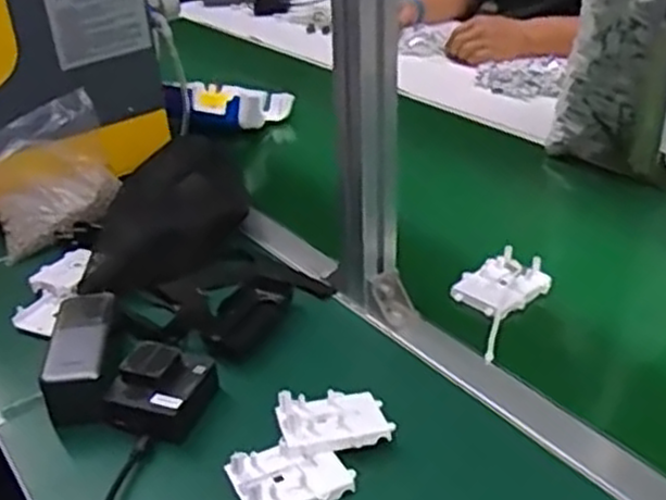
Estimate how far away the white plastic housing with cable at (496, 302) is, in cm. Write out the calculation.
Endpoints: (549, 276), (483, 358)
Actual size ≈ 10.5 cm
Size in the image = √((549 - 483)² + (358 - 276)²) = 105 px
Focal length ≈ 790 px
Depth = focal length · actual size / size in the image = 790 · 10.5 / 105 = 79.0 cm
